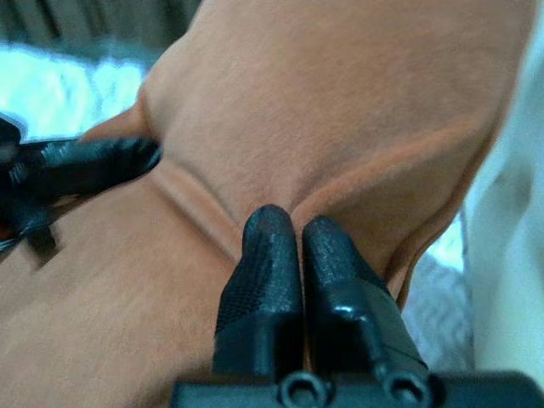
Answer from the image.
Less than 250 mm from the camera: is that where the pillow at (340, 127) is? True or false? True.
From where the camera sits, does point (331, 119) lie nearer than point (66, 164)? True or false? True.
Checking: how far is point (314, 122) from my camera right now? About 104 mm.
the depth at point (287, 111)? About 109 mm.
